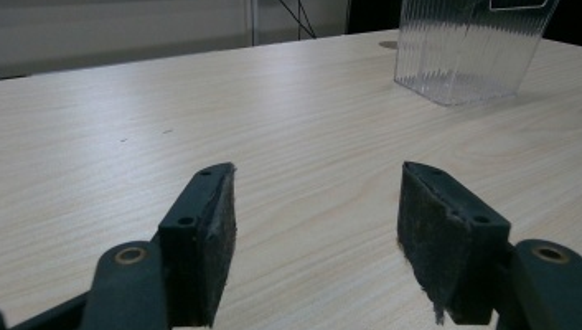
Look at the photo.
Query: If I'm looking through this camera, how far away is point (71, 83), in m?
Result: It's 0.360 m away.
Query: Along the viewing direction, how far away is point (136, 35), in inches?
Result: The depth is 53.8 in.
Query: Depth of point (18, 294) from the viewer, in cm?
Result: It's about 15.0 cm away.
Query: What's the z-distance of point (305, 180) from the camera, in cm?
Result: Around 22.5 cm.
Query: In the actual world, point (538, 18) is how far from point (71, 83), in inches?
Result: About 17.5 in.
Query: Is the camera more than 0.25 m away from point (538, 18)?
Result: yes
